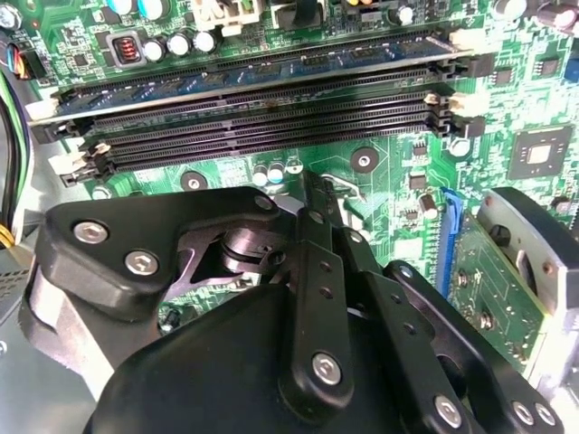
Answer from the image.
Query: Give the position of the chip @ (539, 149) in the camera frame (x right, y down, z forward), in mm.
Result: 104, -27, 146
